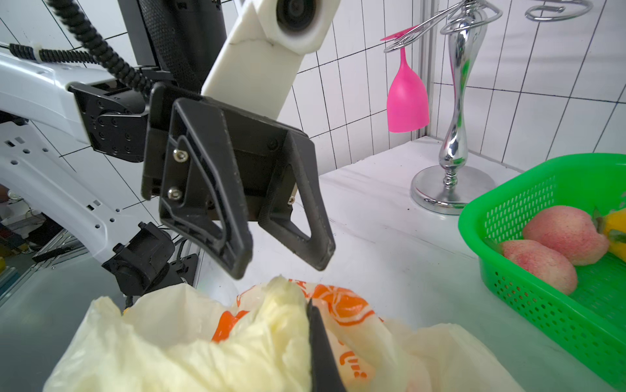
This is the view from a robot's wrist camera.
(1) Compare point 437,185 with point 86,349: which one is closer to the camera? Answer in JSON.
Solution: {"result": "point 86,349"}
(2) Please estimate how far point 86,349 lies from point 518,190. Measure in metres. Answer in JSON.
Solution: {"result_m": 0.453}
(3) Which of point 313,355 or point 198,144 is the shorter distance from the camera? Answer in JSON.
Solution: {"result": "point 313,355"}
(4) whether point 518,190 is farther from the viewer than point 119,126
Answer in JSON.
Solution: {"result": true}
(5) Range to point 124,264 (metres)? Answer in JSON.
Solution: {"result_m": 0.364}
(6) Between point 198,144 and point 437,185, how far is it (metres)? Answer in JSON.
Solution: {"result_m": 0.509}
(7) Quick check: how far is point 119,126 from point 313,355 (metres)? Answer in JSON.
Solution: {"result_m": 0.217}
